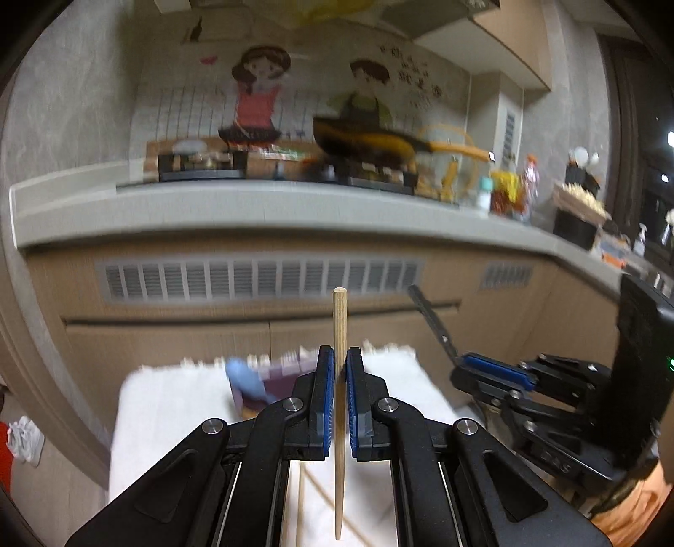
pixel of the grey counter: <295, 219>
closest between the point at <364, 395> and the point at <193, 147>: point at <364, 395>
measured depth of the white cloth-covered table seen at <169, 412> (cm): 32
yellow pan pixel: <379, 141>
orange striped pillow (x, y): not visible
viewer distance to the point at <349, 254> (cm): 42
